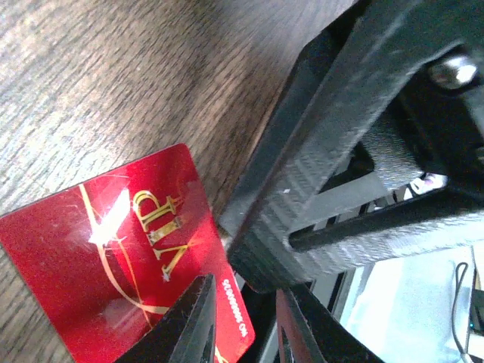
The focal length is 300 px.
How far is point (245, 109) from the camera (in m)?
0.116
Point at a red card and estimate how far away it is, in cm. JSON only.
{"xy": [108, 249], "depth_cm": 8.0}
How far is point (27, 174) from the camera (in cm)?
6.7
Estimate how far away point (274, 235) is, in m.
0.071
